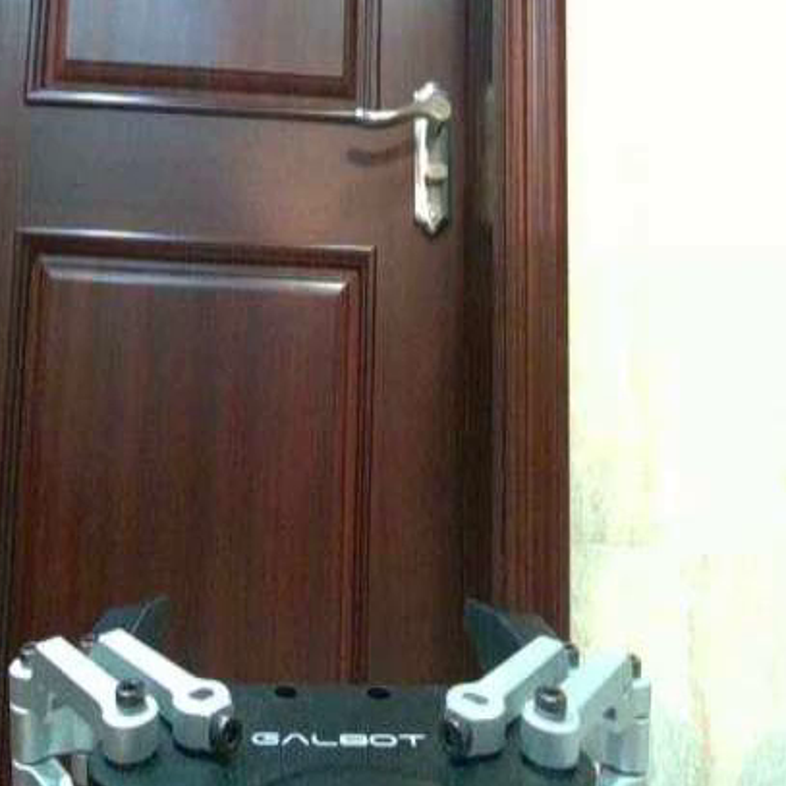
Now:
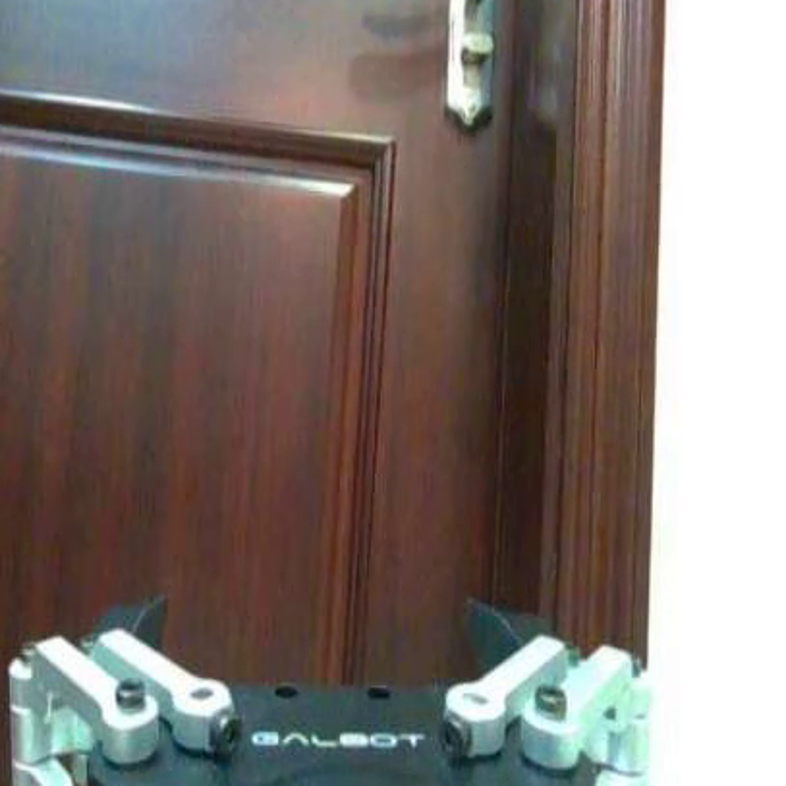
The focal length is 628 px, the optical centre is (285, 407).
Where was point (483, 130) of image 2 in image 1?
[443, 235]
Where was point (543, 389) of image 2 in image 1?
[490, 435]
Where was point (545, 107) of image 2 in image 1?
[485, 212]
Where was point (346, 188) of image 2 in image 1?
[340, 286]
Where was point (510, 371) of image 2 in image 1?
[470, 420]
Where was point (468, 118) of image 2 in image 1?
[431, 227]
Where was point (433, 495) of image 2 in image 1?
[416, 518]
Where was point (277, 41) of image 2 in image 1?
[282, 177]
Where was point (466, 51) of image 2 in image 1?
[427, 177]
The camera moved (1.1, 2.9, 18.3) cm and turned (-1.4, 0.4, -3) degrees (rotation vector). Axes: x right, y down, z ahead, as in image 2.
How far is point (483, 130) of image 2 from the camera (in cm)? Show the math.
Match in image 1: (443, 235)
Lens distortion: small, but non-square pixels can throw off triangulation
Depth by eye: about 61.4 cm
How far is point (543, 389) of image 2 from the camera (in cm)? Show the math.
Match in image 1: (490, 435)
Lens distortion: small
Corrected for the turn = (490, 435) rotated by (1.4, -0.4, 3) degrees = (484, 430)
Parallax in x = 484 - 543 = -59 px
Pixels from centre = 484 - 285 = 199 px
Depth = (focal length * move right - pixels from centre * move ahead) / parallax = (628 * 1.1 - 199 * 18.3) / (-59) = (690.8 - 3641.7) / (-59) = -2950.9 / (-59) = 50.0 cm
